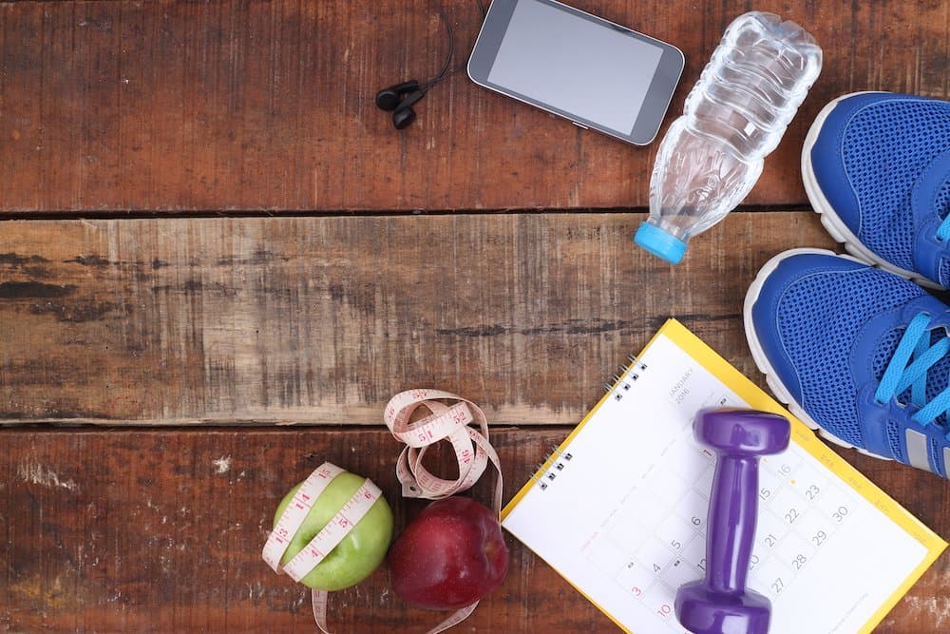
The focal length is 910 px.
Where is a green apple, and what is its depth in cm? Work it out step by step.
Location: (352, 544)
Endpoints: (339, 589), (344, 471)
Apparent span = sqrt((344 - 339)^2 + (589 - 471)^2) = 118 px
Physical span ≈ 7.5 cm
Distance = focal length * physical span / apparent span = 910 * 7.5 / 118 = 57.8 cm
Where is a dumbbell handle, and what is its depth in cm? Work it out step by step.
Location: (731, 523)
Endpoints: (724, 593), (738, 455)
Apparent span = sqrt((738 - 724)^2 + (593 - 455)^2) = 139 px
Physical span ≈ 8.6 cm
Distance = focal length * physical span / apparent span = 910 * 8.6 / 139 = 56.3 cm
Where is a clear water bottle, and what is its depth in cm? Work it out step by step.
Location: (728, 129)
Endpoints: (654, 253), (790, 23)
Apparent span = sqrt((790 - 654)^2 + (253 - 23)^2) = 267 px
Physical span ≈ 18.0 cm
Distance = focal length * physical span / apparent span = 910 * 18.0 / 267 = 61.3 cm
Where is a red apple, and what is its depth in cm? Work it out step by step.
Location: (448, 555)
Endpoints: (396, 592), (498, 522)
Apparent span = sqrt((498 - 396)^2 + (592 - 522)^2) = 124 px
Physical span ≈ 7.8 cm
Distance = focal length * physical span / apparent span = 910 * 7.8 / 124 = 57.2 cm
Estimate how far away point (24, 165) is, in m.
0.63
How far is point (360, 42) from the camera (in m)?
0.62
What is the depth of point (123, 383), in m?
0.63
